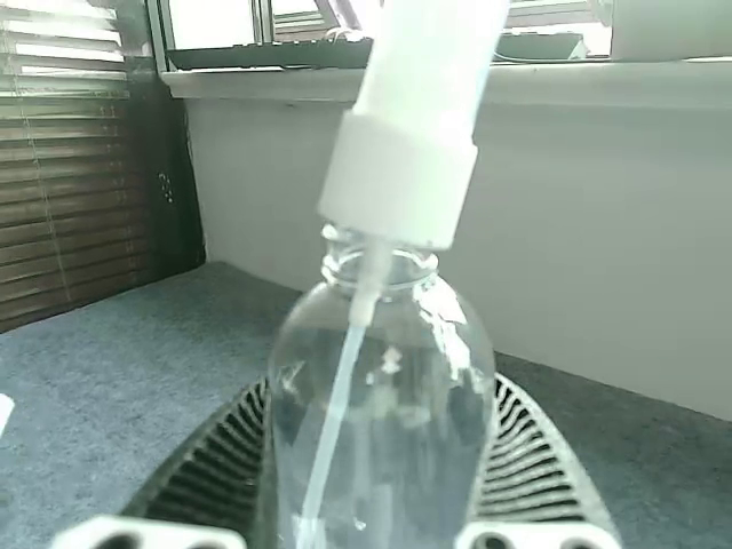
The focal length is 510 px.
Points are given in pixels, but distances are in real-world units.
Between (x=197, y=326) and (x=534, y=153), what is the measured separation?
0.408 m

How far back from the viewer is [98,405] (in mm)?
456

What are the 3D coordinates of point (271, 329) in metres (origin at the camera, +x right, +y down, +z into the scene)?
(-0.121, 0.062, 0.582)

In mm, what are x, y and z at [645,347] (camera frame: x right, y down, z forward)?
(224, 61, 436)

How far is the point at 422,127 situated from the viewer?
7.7cm

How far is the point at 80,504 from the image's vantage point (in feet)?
1.153

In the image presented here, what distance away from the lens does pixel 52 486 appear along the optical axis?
0.367 m

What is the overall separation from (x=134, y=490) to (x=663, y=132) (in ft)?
1.507

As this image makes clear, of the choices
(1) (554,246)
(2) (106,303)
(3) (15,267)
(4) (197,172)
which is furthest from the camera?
(4) (197,172)

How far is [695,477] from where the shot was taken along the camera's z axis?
1.175ft

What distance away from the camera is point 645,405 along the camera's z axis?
435 mm

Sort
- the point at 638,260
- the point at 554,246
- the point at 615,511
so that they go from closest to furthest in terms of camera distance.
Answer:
the point at 615,511 → the point at 638,260 → the point at 554,246

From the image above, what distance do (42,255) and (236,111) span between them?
0.293m

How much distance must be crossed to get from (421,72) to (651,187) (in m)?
0.379

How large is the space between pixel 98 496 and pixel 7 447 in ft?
0.369

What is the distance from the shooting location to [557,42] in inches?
15.45

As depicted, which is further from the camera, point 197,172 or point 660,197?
point 197,172

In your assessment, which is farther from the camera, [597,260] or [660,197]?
[597,260]

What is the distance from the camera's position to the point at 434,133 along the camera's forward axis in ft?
0.253

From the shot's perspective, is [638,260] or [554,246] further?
[554,246]

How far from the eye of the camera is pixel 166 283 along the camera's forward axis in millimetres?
722

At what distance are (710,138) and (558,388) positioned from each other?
0.232 m

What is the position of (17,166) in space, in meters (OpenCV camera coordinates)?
(-0.410, -0.124, 0.586)
